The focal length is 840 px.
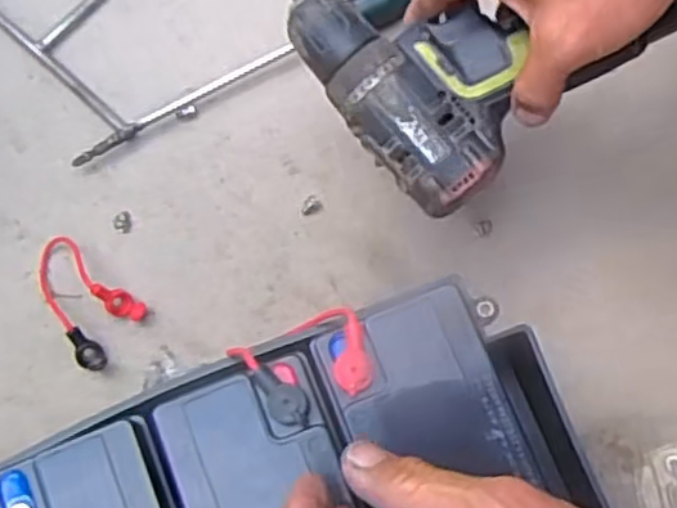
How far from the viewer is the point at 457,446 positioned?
1.175ft

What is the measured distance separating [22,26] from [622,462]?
50.1 centimetres

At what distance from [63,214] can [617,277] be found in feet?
1.235

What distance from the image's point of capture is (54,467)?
0.361 m

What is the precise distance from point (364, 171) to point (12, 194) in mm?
246

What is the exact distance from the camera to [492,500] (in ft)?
0.911

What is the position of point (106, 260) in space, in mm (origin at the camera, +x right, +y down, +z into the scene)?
(-156, 4, 564)

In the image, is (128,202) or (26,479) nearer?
(26,479)

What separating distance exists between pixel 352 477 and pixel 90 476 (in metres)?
0.125

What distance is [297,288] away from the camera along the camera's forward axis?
0.552 m

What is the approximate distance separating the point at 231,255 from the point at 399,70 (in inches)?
7.05

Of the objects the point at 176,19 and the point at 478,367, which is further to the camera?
the point at 176,19

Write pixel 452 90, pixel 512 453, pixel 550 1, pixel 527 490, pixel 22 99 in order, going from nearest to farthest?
pixel 527 490
pixel 512 453
pixel 550 1
pixel 452 90
pixel 22 99

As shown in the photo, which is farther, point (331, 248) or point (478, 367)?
point (331, 248)

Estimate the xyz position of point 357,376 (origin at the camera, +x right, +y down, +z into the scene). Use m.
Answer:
(0.008, 0.053, 0.361)

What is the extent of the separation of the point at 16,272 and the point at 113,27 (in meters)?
0.187

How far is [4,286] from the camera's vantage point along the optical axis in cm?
56.8

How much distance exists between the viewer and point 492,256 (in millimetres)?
551

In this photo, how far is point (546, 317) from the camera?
543 mm

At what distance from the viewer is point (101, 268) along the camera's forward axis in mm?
564

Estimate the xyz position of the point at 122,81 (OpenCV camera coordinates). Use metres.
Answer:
(-0.151, -0.121, 0.592)

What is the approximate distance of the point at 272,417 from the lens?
0.363 meters

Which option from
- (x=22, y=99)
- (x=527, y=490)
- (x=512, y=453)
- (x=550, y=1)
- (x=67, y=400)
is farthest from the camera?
(x=22, y=99)
